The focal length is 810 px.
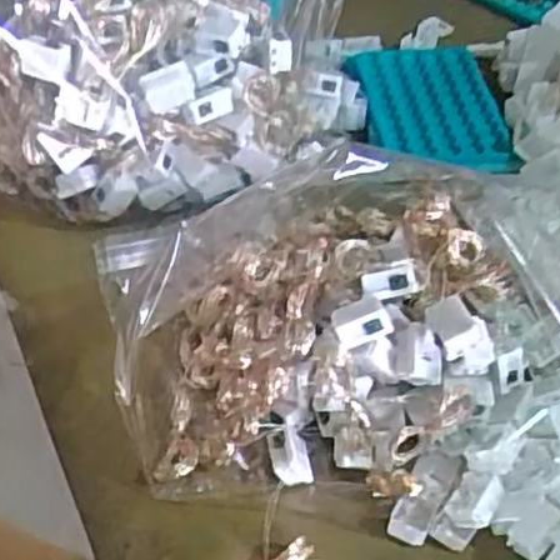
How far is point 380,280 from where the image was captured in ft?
1.29

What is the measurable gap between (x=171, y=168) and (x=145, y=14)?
81 mm

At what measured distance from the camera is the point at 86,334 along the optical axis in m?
0.43

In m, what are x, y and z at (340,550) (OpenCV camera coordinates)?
(0.028, 0.126, 0.370)

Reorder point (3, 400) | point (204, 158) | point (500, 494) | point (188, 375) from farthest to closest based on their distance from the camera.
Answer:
point (3, 400), point (204, 158), point (188, 375), point (500, 494)

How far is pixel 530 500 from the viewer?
0.37 meters

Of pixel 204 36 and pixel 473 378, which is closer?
pixel 473 378

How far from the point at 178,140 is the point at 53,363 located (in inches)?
5.49

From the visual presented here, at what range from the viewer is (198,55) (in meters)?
0.46

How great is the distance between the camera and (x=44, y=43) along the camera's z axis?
433 mm

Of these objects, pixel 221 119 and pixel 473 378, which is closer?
pixel 473 378

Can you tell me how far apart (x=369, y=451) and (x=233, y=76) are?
22.4 centimetres

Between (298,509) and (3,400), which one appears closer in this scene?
(298,509)

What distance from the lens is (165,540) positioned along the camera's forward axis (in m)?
0.37

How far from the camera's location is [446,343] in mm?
368

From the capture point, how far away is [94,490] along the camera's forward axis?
380 mm

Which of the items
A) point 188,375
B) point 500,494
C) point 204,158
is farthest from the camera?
point 204,158

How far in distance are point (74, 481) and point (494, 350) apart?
0.688 ft

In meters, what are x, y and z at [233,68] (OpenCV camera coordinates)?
(-0.027, -0.116, 0.463)

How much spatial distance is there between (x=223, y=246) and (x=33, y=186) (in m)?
0.15

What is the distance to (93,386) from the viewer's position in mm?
415

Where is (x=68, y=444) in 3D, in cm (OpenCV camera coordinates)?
(-10.7, 8.3, 39.5)

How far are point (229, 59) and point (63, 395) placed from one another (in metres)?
0.20
